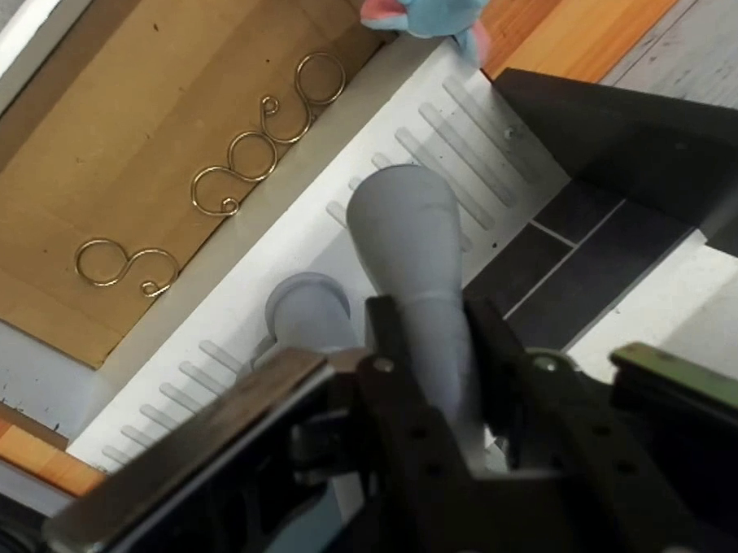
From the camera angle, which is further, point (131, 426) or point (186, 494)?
point (131, 426)

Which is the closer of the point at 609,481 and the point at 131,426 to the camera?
the point at 609,481

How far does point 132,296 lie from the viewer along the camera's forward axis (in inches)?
16.83

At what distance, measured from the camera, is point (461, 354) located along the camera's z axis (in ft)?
0.489

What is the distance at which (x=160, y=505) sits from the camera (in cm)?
8.4

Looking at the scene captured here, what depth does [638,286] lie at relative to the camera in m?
0.285

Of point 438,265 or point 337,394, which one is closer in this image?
point 337,394

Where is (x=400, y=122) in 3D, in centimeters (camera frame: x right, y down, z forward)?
(1.6, -7.9, 30.6)

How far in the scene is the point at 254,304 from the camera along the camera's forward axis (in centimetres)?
34.4

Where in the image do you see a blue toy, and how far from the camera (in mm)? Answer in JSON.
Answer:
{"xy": [445, 11], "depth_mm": 264}

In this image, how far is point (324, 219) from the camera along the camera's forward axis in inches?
12.81

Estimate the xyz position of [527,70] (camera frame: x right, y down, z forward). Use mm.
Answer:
(80, -104, 306)

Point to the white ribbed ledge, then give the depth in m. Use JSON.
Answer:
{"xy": [381, 135], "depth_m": 0.308}

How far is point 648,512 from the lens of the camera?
8.2cm

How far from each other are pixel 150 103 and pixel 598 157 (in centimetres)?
26.2

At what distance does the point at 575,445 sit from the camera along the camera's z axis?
0.098 metres

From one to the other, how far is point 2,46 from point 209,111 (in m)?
0.129

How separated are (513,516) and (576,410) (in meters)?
0.026

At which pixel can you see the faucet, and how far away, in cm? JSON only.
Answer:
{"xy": [410, 226], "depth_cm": 16.8}

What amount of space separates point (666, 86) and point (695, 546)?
26.3 cm
